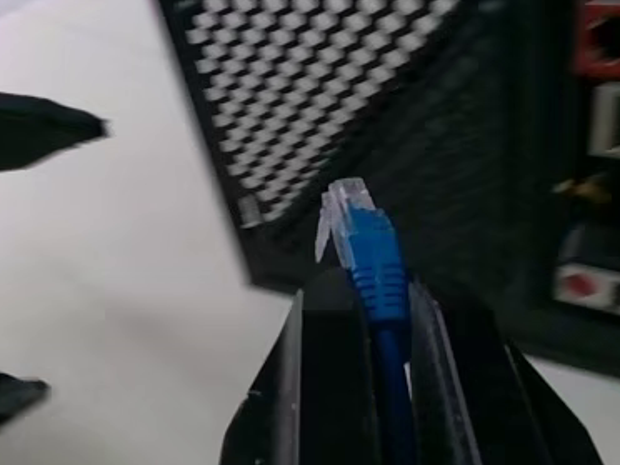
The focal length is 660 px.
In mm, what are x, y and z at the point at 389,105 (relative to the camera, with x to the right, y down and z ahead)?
(24, -38, 196)

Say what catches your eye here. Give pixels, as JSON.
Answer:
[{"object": "blue ethernet cable", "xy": [367, 255]}]

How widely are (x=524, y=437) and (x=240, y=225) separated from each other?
0.691ft

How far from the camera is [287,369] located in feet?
0.236

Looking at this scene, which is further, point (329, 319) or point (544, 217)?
point (544, 217)

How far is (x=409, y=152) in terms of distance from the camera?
0.204m

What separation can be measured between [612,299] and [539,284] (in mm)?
23

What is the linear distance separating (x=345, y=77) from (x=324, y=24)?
0.057ft

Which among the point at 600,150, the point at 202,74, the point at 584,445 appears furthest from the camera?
the point at 202,74

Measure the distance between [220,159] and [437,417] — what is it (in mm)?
189

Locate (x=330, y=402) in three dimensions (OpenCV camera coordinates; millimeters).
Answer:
(2, 17, 65)

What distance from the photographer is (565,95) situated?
0.558 ft

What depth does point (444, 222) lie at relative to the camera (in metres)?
0.217

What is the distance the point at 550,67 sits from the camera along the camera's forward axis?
0.167m

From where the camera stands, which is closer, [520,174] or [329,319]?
[329,319]

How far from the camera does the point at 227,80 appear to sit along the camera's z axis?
0.219 meters

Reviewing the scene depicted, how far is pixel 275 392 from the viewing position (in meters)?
0.070

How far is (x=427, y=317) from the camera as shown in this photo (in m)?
0.076
